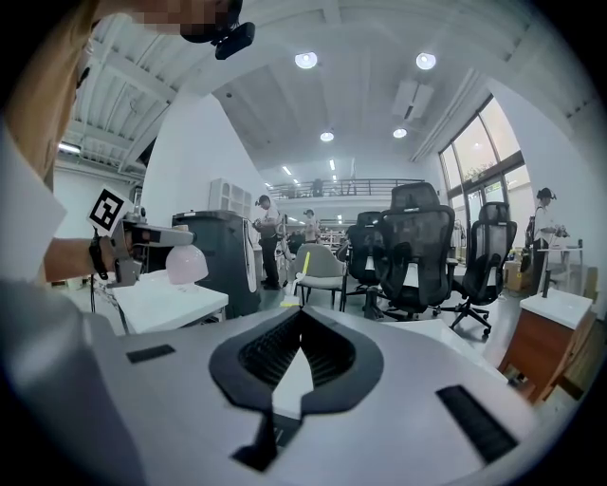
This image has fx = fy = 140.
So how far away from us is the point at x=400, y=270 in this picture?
90.2 centimetres
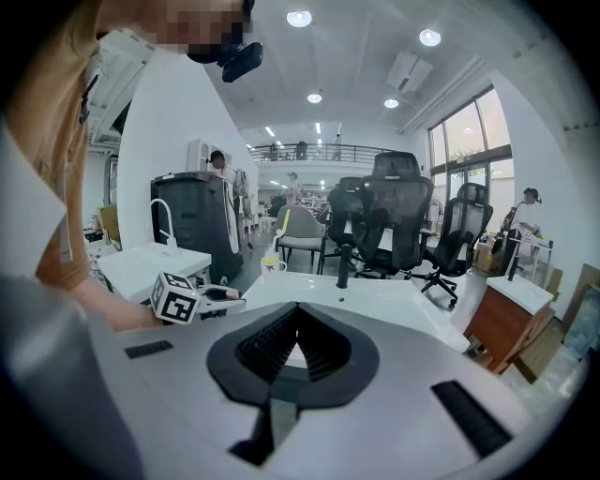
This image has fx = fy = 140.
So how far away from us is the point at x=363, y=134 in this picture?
450.0 centimetres
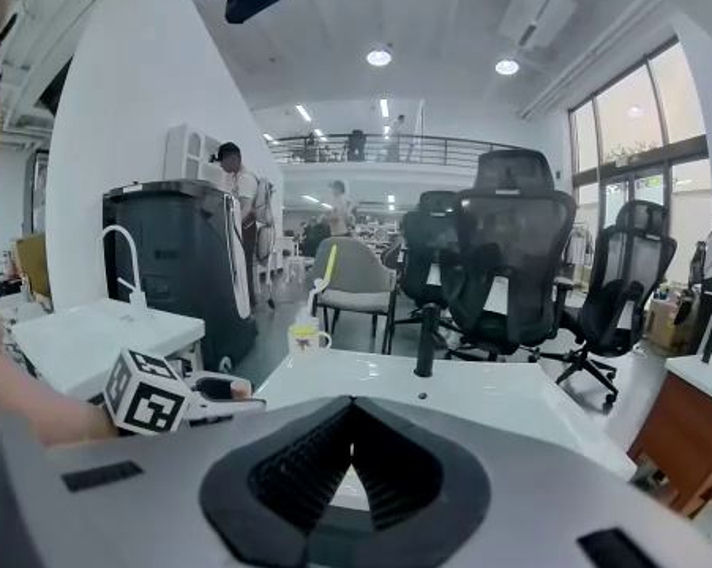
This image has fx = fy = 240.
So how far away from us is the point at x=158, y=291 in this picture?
91.3 centimetres
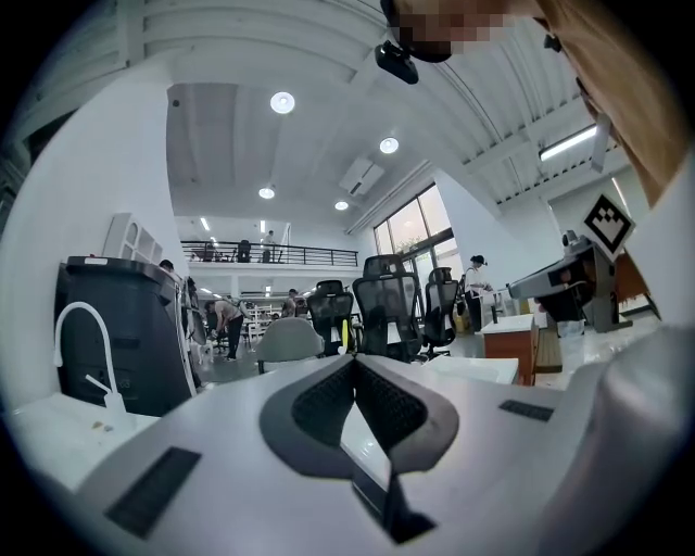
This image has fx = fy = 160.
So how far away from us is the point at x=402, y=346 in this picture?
112.5 centimetres
